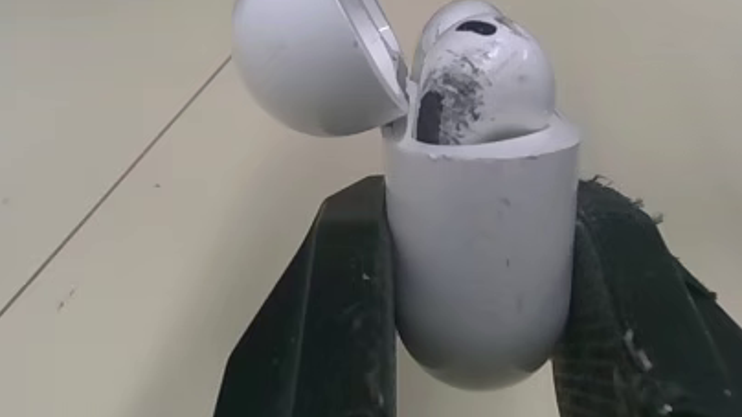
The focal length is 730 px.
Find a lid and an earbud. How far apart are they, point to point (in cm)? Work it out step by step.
Lid: at (316, 50), depth ~ 7.2 cm
Earbud: at (487, 78), depth ~ 7.4 cm
Offset across the image ~ 1.7 cm
Depth offset = 7.4 - 7.2 = 0.2 cm
Total distance = sqrt(offset across the image**2 + depth offset**2) = sqrt(1.7**2 + 0.2**2) = 1.7 cm
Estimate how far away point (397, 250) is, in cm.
7.6
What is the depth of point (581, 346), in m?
0.073
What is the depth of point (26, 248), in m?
0.302
